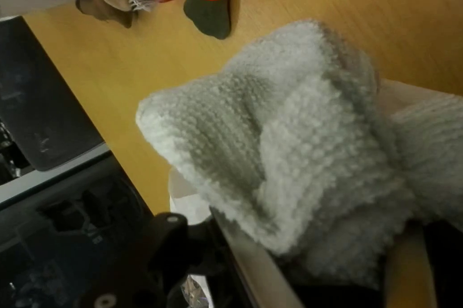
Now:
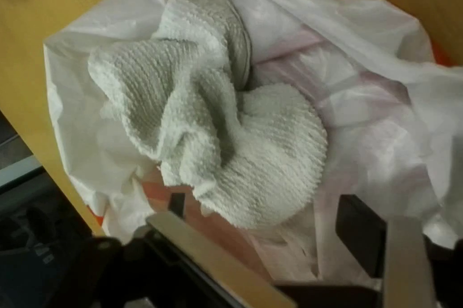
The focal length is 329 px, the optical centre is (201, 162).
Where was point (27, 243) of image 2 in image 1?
[83, 226]
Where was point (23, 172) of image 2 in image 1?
[82, 159]
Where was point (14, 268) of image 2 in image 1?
[68, 246]
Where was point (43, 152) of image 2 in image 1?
[128, 163]
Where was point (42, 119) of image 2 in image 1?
[135, 136]
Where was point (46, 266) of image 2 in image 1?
[95, 248]
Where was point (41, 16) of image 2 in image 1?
[154, 52]
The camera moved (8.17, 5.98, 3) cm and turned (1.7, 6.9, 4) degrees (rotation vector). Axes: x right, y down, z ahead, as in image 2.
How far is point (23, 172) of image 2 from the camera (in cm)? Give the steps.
Same point in image 1: (82, 159)
Lens distortion: small
Without the rotation = (82, 159) rotated by (-1.7, -6.9, -4) degrees = (35, 179)
Parallax in x = 35 - 23 = 12 px
Pixels from centre = 35 - 201 = -166 px
Depth = (focal length * move right - pixels from centre * move ahead) / parallax = (329 * 8.17 - (-166) * 3) / 12 = (2687.93 - (-498)) / 12 = 3185.93 / 12 = 265.5 cm
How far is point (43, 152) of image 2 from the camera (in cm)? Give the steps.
Same point in image 1: (128, 163)
Lens distortion: small
Without the rotation = (128, 163) rotated by (-1.7, -6.9, -4) degrees = (86, 180)
Parallax in x = 86 - 43 = 43 px
Pixels from centre = 86 - 201 = -115 px
Depth = (focal length * move right - pixels from centre * move ahead) / parallax = (329 * 8.17 - (-115) * 3) / 43 = (2687.93 - (-345)) / 43 = 3032.93 / 43 = 70.5 cm
